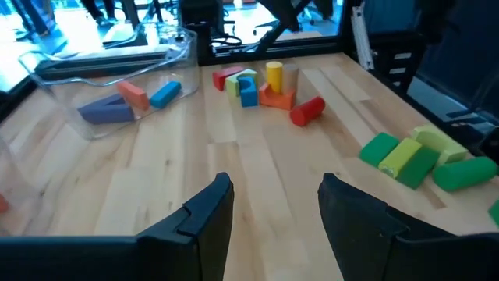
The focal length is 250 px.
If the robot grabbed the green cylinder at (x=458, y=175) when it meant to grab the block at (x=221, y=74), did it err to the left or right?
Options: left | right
right

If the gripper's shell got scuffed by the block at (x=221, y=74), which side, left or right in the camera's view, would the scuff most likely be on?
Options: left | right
left

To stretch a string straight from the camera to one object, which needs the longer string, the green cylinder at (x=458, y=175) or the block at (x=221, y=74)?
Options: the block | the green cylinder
the block

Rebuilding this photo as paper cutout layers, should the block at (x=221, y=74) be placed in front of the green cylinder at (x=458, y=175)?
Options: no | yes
no

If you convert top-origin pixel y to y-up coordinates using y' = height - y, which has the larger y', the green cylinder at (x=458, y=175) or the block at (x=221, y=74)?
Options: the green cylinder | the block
the block

